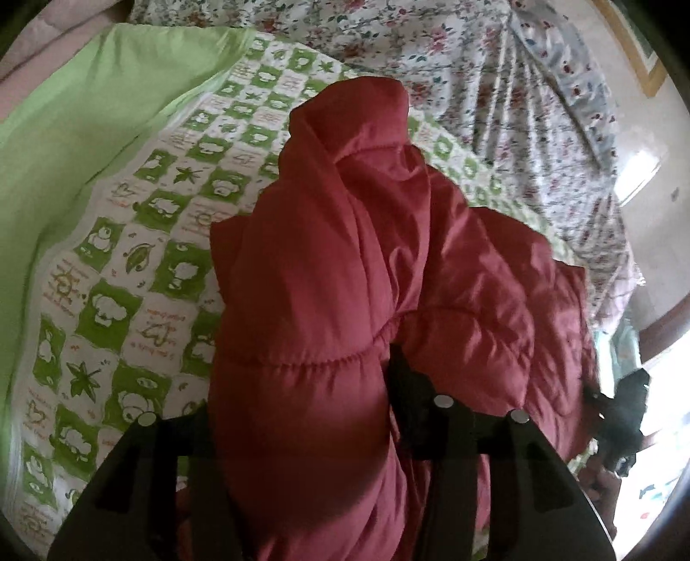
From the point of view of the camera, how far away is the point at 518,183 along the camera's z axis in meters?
0.460

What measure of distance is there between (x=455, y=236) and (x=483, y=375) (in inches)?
3.20

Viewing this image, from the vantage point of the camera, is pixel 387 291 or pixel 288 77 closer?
pixel 387 291

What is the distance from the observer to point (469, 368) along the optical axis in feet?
0.372

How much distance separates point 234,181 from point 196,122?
10.2 centimetres

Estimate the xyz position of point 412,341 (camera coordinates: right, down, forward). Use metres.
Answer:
(0.036, 0.027, 0.120)

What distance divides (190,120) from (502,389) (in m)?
0.344

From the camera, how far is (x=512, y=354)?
0.121 metres

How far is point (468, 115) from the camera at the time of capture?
36.2 cm

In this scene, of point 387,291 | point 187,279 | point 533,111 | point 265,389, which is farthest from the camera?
point 533,111

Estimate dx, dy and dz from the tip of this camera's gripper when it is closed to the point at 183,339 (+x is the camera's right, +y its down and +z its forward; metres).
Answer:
(-0.089, -0.002, 0.007)

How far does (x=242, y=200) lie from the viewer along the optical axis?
20.1cm

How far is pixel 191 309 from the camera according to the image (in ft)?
0.485

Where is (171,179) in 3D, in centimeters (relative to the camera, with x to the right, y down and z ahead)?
(-13.4, -8.5, 17.7)

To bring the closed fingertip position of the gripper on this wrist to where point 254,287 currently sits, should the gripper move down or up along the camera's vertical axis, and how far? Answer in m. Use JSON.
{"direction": "up", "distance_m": 0.034}

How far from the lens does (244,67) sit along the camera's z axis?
10.68 inches

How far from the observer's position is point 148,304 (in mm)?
135

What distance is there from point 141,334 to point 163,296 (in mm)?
29

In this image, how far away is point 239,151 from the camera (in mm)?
225

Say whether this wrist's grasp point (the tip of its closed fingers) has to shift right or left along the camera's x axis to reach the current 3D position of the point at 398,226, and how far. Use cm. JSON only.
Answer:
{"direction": "right", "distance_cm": 2.9}

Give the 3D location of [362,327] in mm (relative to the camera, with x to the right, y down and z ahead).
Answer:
(9, 15, 88)

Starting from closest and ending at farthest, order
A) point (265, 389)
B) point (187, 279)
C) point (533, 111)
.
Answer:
point (265, 389) < point (187, 279) < point (533, 111)

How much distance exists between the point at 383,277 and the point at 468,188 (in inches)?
13.87

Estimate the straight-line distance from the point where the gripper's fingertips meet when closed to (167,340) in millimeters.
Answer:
98

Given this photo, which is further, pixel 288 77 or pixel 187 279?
pixel 288 77

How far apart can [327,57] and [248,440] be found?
45.2cm

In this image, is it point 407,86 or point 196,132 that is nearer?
point 196,132
